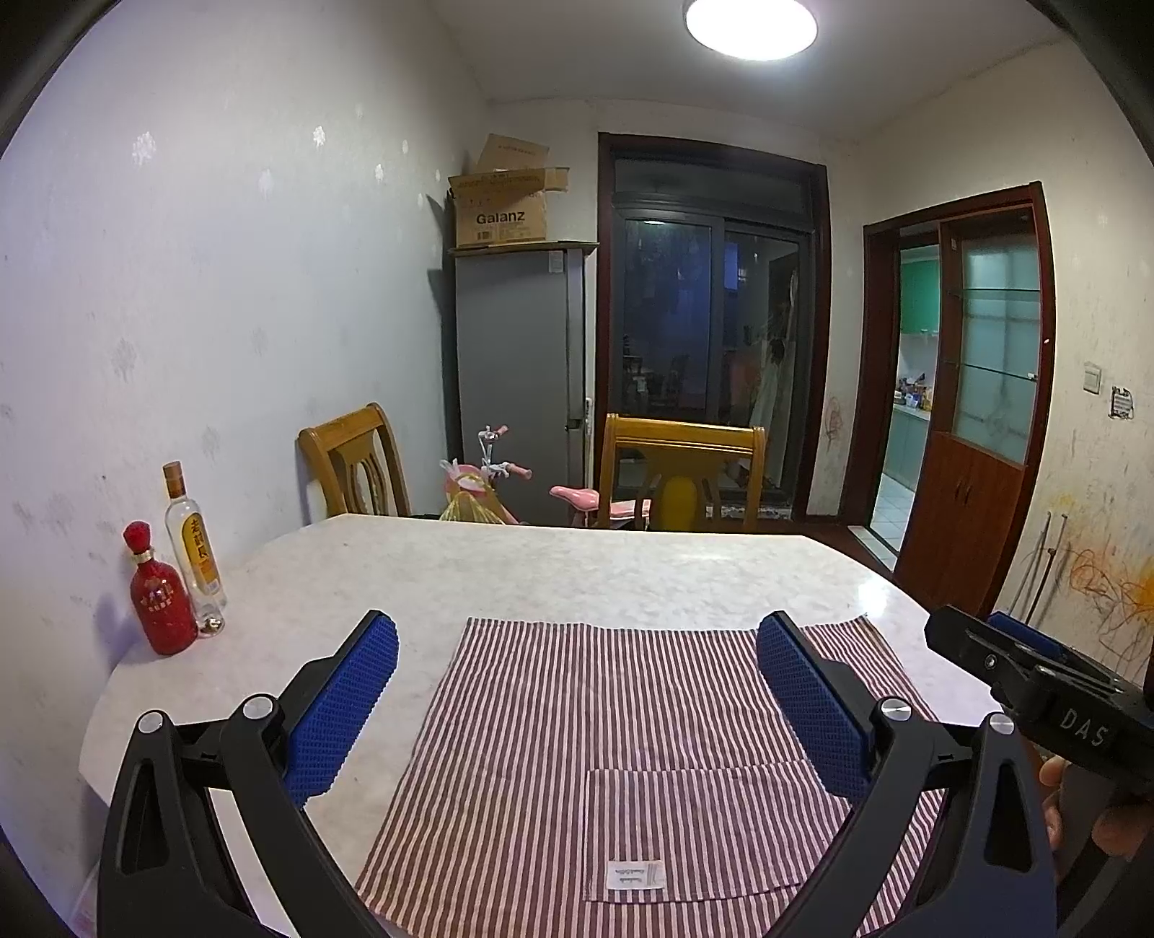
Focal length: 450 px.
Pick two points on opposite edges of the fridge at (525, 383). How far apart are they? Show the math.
Actual size ≈ 58.1 cm
Opposite edges: (458, 381), (584, 385)
Apparent size = √((584 − 458)² + (385 − 381)²) = 126 px
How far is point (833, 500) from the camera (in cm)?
282.6
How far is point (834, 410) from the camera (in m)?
2.613
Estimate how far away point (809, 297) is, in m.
2.445
